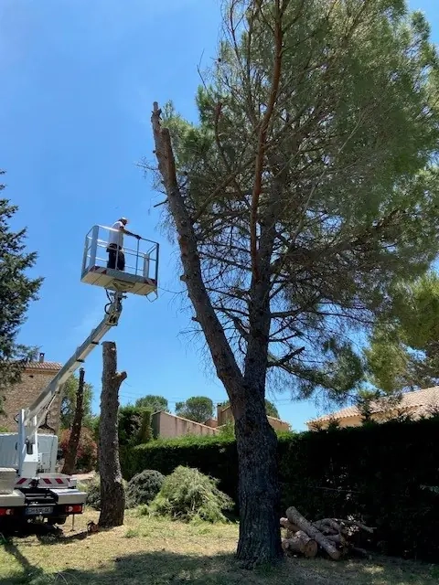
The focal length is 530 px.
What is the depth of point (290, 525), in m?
8.711
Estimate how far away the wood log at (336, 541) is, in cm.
796.5
